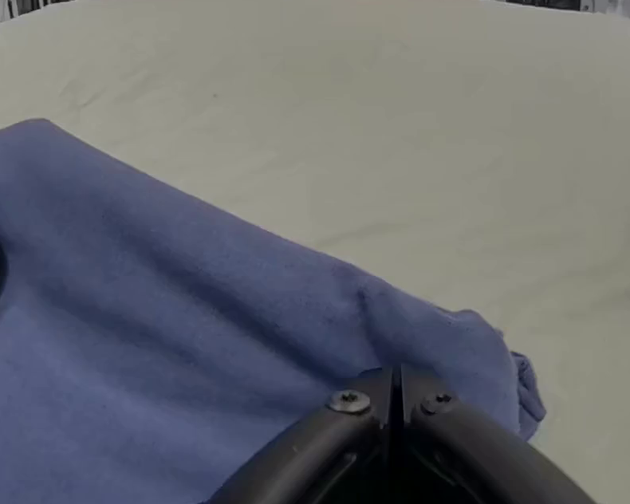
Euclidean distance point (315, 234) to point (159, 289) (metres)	0.100
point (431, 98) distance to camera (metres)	0.345
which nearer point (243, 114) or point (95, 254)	point (95, 254)
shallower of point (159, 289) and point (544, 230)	point (159, 289)
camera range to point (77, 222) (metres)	0.140
